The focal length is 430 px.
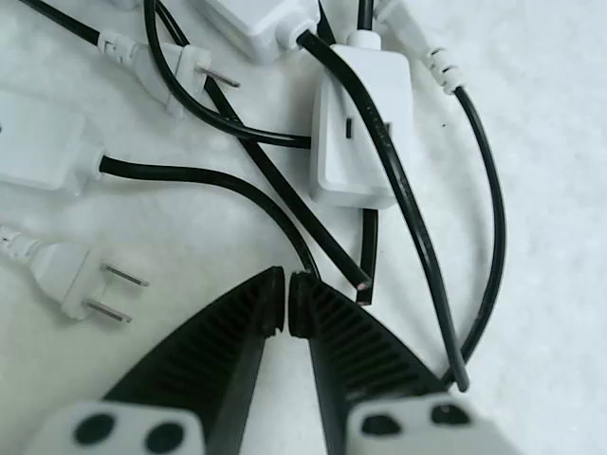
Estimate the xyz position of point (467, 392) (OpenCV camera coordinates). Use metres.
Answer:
(0.053, 0.054, 0.137)

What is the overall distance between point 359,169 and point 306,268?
0.123 ft

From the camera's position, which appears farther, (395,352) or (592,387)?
(592,387)

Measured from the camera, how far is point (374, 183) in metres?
0.129

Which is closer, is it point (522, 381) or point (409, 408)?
point (409, 408)

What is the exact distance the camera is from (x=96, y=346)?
5.51 inches

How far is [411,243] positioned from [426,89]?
57mm

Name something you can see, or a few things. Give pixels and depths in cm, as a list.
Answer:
- plugs (176, 69): 14.3 cm

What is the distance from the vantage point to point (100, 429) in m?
0.068

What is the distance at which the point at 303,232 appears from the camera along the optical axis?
0.147 meters

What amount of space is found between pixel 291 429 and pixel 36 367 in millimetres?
84

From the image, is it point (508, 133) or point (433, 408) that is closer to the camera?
point (433, 408)

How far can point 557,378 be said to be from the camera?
0.452ft

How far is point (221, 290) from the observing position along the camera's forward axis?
14.4cm

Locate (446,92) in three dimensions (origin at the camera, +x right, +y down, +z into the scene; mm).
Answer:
(50, -44, 147)

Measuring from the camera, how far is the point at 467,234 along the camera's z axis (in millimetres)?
147

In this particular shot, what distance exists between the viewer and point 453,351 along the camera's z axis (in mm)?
128

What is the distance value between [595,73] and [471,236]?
0.079 m
